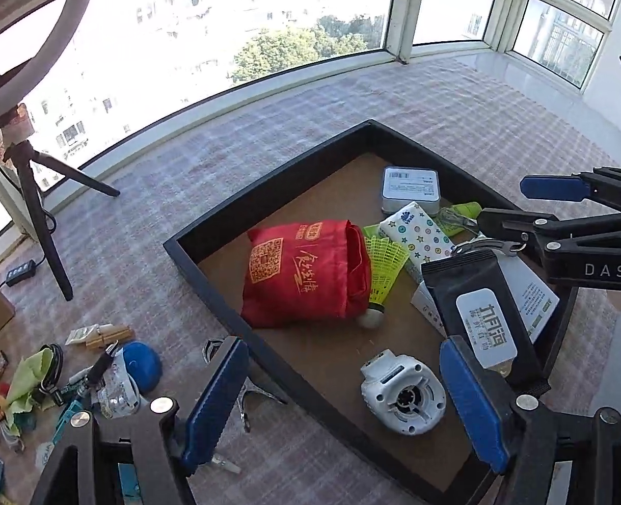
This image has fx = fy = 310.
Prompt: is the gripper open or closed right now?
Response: it's open, with its two blue-padded fingers spread well apart.

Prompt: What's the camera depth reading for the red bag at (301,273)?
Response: roughly 25.5 centimetres

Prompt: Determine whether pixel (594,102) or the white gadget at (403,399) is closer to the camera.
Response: the white gadget at (403,399)

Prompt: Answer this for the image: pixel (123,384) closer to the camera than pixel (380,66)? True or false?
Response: true

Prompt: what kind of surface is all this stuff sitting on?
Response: it's on a surface covered with a pale checked cloth, next to some big windows.

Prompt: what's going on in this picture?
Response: black gripper arms with blue pads reach around a dark-edged tray holding a red bag, a yellow shuttlecock, a black packet and a round white device, with more small items scattered to the left and windows behind.

